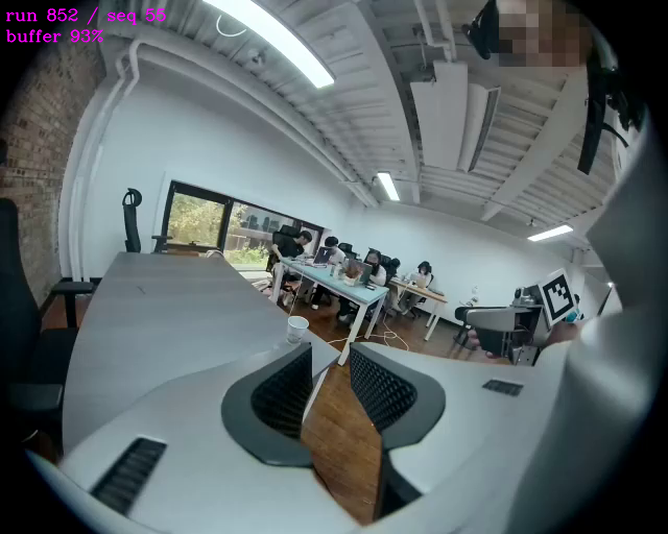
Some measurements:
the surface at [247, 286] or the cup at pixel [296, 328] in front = the cup at pixel [296, 328]
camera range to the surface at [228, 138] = 152 centimetres
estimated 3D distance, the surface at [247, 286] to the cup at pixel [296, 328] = 53 centimetres
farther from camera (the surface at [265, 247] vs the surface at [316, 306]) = the surface at [265, 247]
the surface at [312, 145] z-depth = 207 centimetres
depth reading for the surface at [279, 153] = 224 centimetres
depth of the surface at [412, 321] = 302 centimetres
